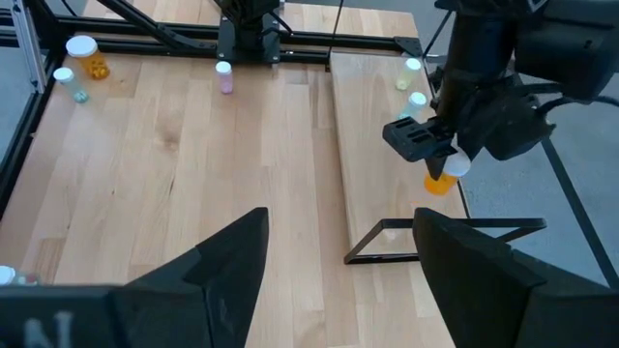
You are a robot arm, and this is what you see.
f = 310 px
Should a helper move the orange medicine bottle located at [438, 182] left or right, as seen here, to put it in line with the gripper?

left

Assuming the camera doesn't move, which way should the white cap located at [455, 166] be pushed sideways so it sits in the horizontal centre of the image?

left

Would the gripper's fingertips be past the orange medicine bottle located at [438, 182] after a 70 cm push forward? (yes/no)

yes

